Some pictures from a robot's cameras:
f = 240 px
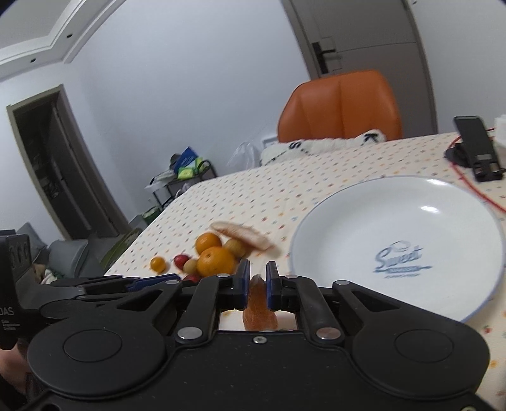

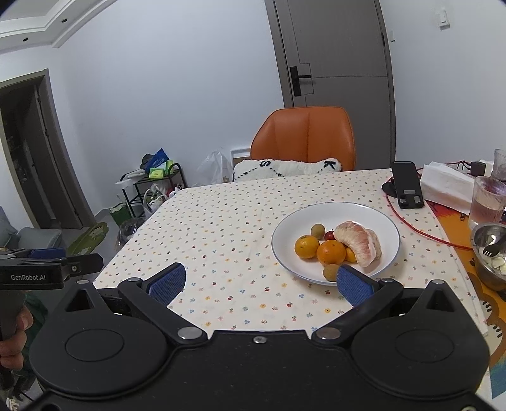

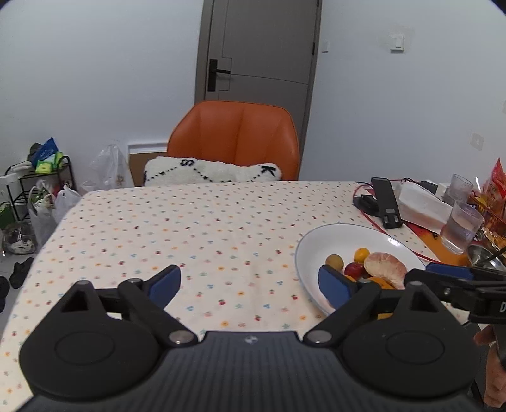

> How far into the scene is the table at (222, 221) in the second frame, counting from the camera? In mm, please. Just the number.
535
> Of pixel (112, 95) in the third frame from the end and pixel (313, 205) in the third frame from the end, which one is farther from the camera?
pixel (112, 95) in the third frame from the end
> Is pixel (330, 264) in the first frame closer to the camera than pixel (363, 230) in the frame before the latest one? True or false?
true
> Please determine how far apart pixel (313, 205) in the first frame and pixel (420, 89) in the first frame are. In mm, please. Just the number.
1622
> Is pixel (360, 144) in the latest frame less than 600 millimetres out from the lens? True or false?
false
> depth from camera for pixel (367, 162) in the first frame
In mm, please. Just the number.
401
